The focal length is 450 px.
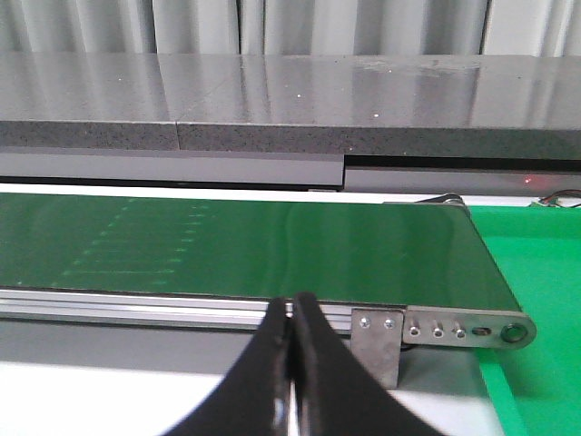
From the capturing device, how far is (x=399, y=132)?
1.826 ft

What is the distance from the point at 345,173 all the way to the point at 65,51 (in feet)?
3.275

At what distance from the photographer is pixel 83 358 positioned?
34.7 cm

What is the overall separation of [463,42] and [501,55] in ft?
0.313

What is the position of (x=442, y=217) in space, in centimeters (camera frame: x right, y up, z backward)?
(13.7, -0.9, -39.7)

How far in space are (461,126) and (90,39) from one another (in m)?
1.020

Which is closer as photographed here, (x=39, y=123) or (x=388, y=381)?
(x=388, y=381)

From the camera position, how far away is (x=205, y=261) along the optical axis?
1.116 ft

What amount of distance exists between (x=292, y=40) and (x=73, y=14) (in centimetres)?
57.7

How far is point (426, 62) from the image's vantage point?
99.1 centimetres

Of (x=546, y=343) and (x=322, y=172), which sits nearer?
(x=546, y=343)

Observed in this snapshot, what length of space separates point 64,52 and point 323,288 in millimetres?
1207

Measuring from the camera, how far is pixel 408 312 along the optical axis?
288mm

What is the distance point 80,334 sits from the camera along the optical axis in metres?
0.371

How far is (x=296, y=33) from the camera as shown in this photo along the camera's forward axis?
1149mm

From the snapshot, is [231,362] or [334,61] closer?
[231,362]

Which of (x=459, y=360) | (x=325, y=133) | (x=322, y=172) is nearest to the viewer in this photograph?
(x=459, y=360)

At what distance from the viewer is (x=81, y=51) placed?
3.994 ft

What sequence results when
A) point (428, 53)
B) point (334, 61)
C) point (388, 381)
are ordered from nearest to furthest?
point (388, 381), point (334, 61), point (428, 53)

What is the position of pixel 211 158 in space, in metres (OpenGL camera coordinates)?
(-0.103, 0.067, -0.610)

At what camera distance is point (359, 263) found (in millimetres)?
334

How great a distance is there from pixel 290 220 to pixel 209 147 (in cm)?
24.3

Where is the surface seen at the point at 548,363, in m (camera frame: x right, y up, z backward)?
(0.192, -0.115, -0.332)
